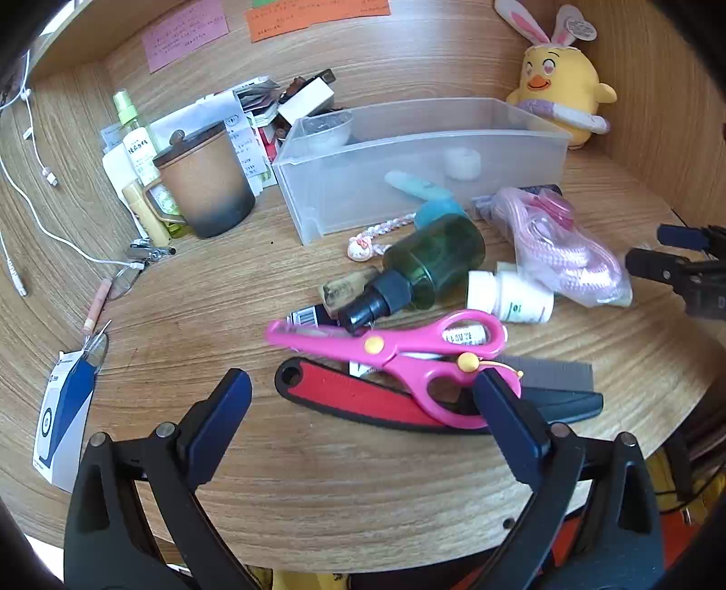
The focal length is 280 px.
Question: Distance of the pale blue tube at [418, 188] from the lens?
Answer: 20.8 centimeters

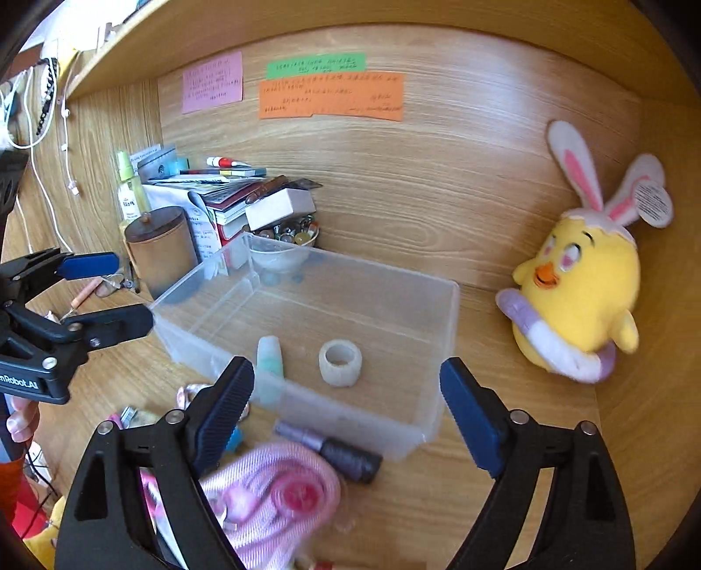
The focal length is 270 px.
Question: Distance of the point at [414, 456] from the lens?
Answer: 18.7 centimeters

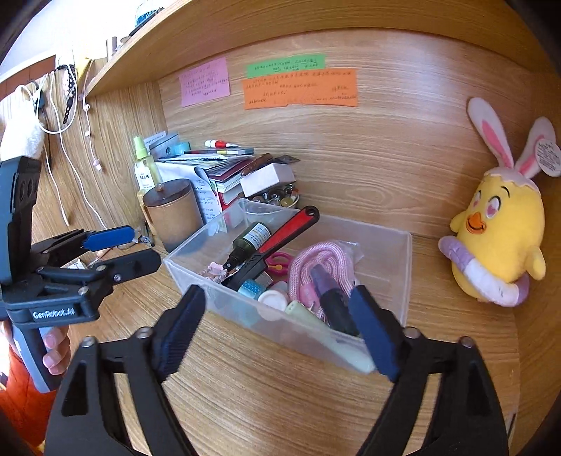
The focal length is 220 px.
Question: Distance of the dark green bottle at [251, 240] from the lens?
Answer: 30.5 centimeters

